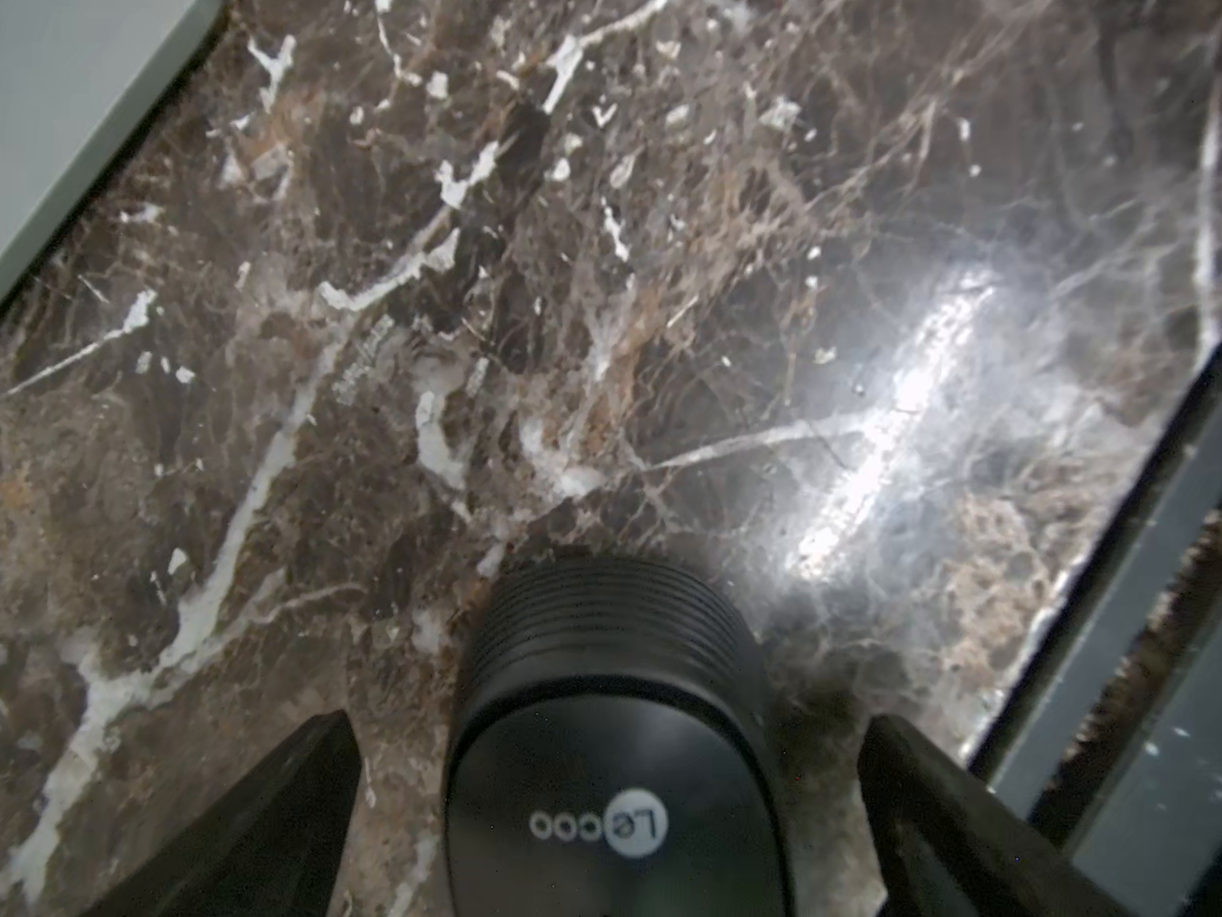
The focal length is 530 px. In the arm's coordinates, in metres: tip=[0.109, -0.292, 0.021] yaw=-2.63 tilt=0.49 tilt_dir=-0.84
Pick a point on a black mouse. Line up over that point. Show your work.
Black mouse: pixel (616, 760)
Where the gripper would land: (604, 744)
Gap right in the picture ≈ 0.004 m
Gap up in the picture ≈ 0.007 m (measured in the arm's xy plane; from this camera angle, the point appears below the landing spot)
Picture right, in the arm's axes = (cos(yaw), sin(yaw)) = (cos(-2.63), sin(-2.63)) = (-0.872, -0.490)
Picture up, in the arm's axes = (-sin(yaw), cos(yaw)) = (0.490, -0.872)
Move = gap right · picture right + gap up · picture up = 0.004 · (-0.872, -0.490) + 0.007 · (0.490, -0.872) = (0.000, -0.008) m
Goal = tip + move = (0.109, -0.292) + (0.000, -0.008) = (0.109, -0.300) m
Distance to move = √(0.000² + (-0.008)²) = 0.008 m
Lined up before moving (within 0.02 m)? 0.008 < 0.02, so yes
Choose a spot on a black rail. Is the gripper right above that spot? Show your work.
Black rail: pixel (1210, 627)
Where the gripper would land: (604, 744)
Gap right in the picture ≈ 0.108 m
Gap up in the picture ≈ 0.019 m
Picture right, in the arm's axes = (cos(yaw), sin(yaw)) = (cos(-2.63), sin(-2.63)) = (-0.872, -0.490)
Picture up, in the arm's axes = (-sin(yaw), cos(yaw)) = (0.490, -0.872)
Move = gap right · picture right + gap up · picture up = 0.108 · (-0.872, -0.490) + 0.019 · (0.490, -0.872) = (-0.085, -0.069) m
Goal = tip + move = (0.109, -0.292) + (-0.085, -0.069) = (0.024, -0.361) m
Distance to move = √((-0.085)² + (-0.069)²) = 0.109 m
Lined up (within 0.02 m)? 0.109 ≥ 0.02, so no
